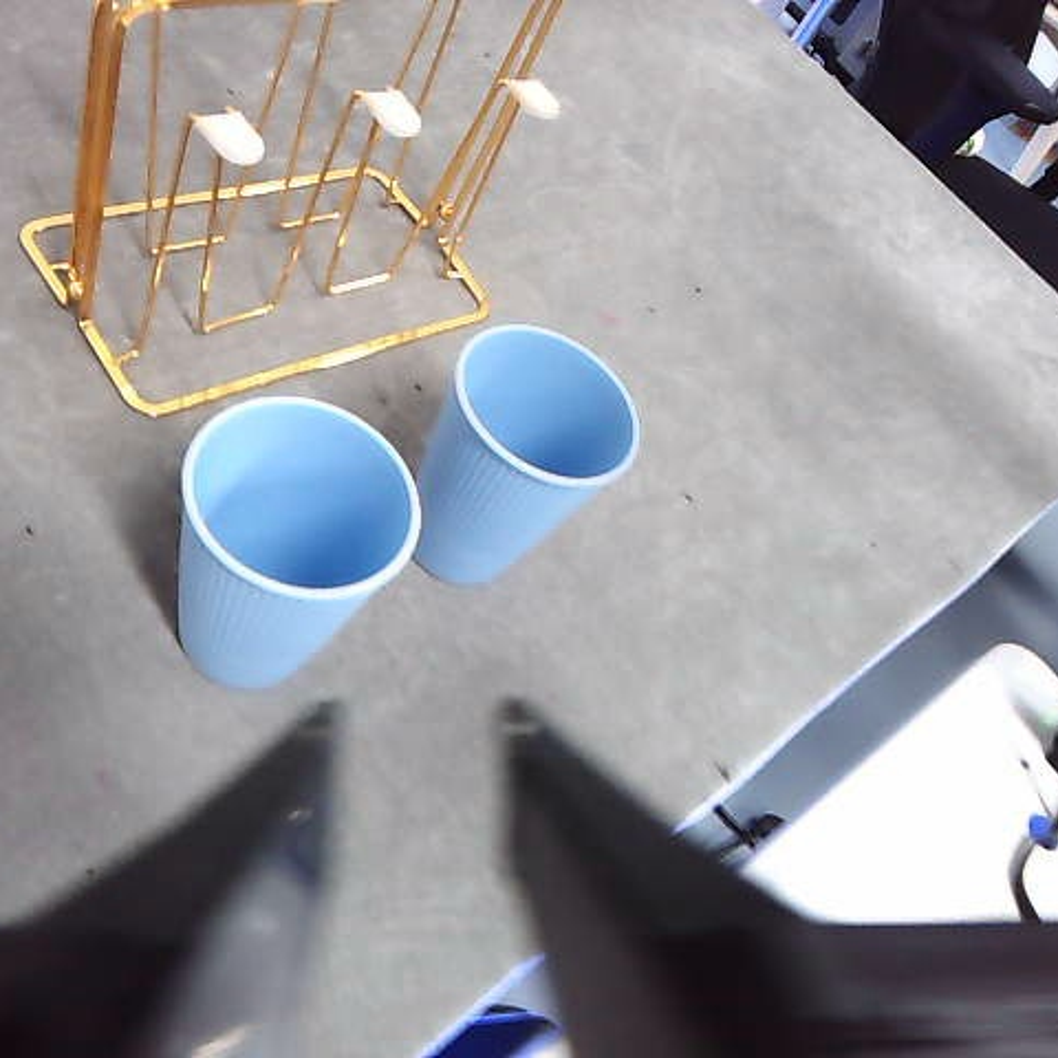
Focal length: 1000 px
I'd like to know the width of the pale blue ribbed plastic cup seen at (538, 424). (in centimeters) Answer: 7.3 cm
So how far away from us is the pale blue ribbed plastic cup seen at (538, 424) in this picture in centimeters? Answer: 45.8 cm
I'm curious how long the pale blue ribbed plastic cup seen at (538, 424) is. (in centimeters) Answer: 11.7 cm
